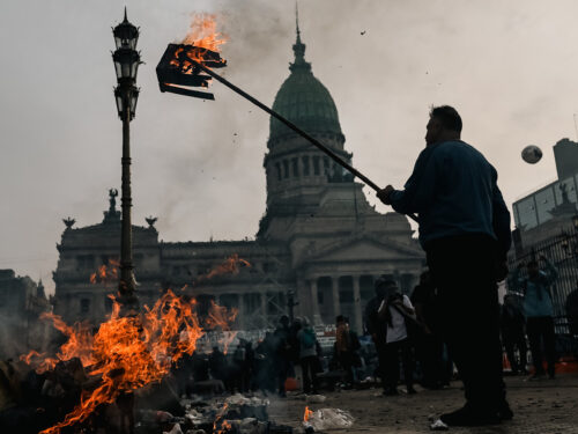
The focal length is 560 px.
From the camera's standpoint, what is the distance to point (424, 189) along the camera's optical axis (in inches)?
151

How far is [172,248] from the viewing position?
203ft

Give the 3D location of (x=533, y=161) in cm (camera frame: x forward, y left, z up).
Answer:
(1971, -871, 198)

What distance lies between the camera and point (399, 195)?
13.4 feet

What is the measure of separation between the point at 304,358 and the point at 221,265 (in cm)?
4951

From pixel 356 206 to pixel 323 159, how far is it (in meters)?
14.3

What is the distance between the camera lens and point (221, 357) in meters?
16.4

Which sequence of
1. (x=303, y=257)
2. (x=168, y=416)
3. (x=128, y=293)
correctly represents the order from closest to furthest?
(x=168, y=416), (x=128, y=293), (x=303, y=257)

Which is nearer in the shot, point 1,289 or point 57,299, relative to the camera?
point 57,299

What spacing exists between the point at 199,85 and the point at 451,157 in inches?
133

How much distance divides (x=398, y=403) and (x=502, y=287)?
458 inches

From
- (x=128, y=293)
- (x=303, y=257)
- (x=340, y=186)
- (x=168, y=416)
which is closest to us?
(x=168, y=416)

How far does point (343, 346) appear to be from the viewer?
12.5m

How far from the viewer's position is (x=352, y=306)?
187ft

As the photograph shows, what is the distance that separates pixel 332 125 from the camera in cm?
7824

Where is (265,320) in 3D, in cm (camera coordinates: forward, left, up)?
(5533, 232, -1016)

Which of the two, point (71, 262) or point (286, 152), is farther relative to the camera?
point (286, 152)

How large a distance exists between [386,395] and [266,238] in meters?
55.8

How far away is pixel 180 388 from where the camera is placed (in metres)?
12.3

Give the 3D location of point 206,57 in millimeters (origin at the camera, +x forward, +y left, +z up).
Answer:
(6576, 965, 1866)

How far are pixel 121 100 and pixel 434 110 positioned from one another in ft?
18.5

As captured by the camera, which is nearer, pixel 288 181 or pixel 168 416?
pixel 168 416

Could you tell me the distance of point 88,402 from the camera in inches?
178
